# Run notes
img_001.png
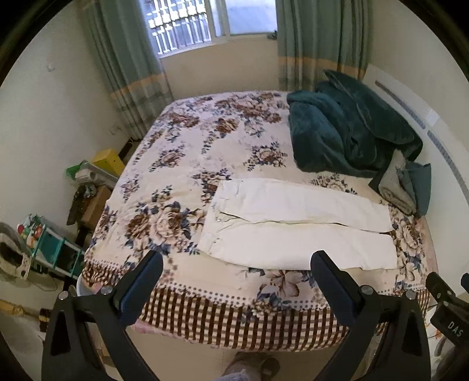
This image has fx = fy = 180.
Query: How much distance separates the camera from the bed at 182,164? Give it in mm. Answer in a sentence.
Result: The bed at 182,164 appears at a camera distance of 949 mm.
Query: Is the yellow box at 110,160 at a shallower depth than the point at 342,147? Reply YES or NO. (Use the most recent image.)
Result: NO
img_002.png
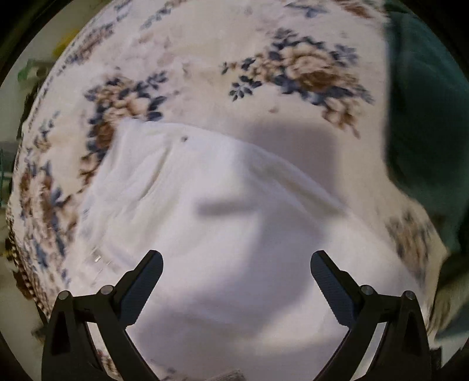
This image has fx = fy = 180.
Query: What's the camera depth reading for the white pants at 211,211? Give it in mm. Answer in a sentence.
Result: The distance from the camera to the white pants at 211,211 is 204 mm.
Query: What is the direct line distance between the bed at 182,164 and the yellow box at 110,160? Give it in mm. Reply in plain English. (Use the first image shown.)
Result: Straight-line distance, the bed at 182,164 to the yellow box at 110,160: 1108 mm.
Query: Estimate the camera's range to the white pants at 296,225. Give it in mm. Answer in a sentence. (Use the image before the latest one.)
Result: The white pants at 296,225 have a depth from the camera of 668 mm.
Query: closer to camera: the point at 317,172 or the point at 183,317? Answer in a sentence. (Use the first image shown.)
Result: Comparing how far the point at 317,172 and the point at 183,317 are from the camera, the nearer is the point at 183,317.
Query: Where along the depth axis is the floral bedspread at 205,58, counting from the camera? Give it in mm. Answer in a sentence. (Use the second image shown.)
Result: The distance from the camera to the floral bedspread at 205,58 is 191 mm.
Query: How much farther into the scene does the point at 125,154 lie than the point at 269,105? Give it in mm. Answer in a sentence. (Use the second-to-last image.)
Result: Behind the point at 269,105, at a greater camera distance, sits the point at 125,154, by 809 mm.
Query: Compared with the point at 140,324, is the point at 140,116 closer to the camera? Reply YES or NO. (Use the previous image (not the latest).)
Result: NO
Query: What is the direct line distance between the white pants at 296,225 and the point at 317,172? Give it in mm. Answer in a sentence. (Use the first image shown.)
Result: The point at 317,172 lies at a distance from the white pants at 296,225 of about 332 mm.
